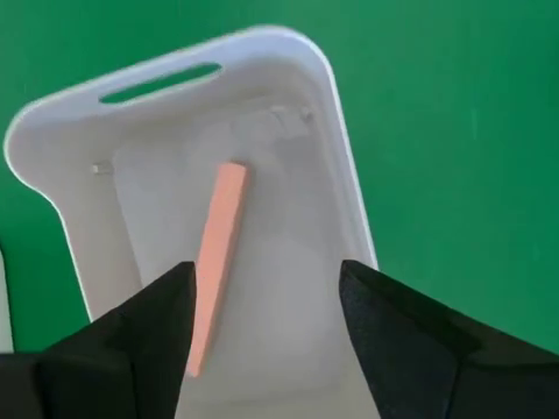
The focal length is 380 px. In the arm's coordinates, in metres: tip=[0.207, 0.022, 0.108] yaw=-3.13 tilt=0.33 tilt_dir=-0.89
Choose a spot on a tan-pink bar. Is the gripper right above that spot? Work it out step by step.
Tan-pink bar: pixel (216, 246)
Spot straight below the gripper: (288, 224)
Gap right in the image ~ -0.038 m
Gap up in the image ~ -0.012 m
Image right, in the arm's axes = (cos(yaw), sin(yaw)) = (cos(-3.13), sin(-3.13)) = (-1.000, -0.012)
Image up, in the arm's axes = (-sin(yaw), cos(yaw)) = (0.012, -1.000)
Move = gap right * image right + gap up * image up = -0.038 * (-1.000, -0.012) + (-0.012) * (0.012, -1.000) = (0.038, 0.012) m
Goal = tip + move = (0.207, 0.022) + (0.038, 0.012) = (0.245, 0.034) m
Distance to move = sqrt(0.038**2 + 0.012**2) = 0.040 m
Lined up (within 0.02 m)? 0.040 >= 0.02, so no
